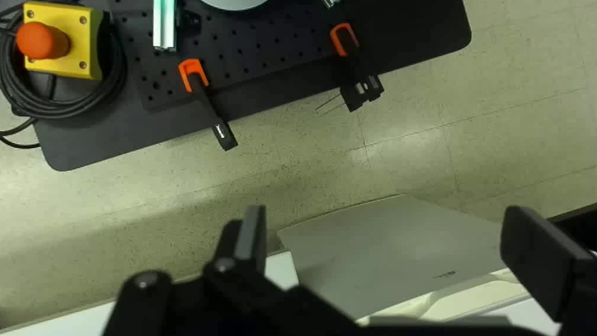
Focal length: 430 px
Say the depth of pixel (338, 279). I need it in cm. 86.6 centimetres
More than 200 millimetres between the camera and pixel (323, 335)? No
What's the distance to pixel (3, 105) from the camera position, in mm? 1397 millimetres
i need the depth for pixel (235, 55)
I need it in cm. 55.0 centimetres
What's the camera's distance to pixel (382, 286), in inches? 30.5 inches
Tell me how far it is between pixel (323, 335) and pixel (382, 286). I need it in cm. 73.0 centimetres
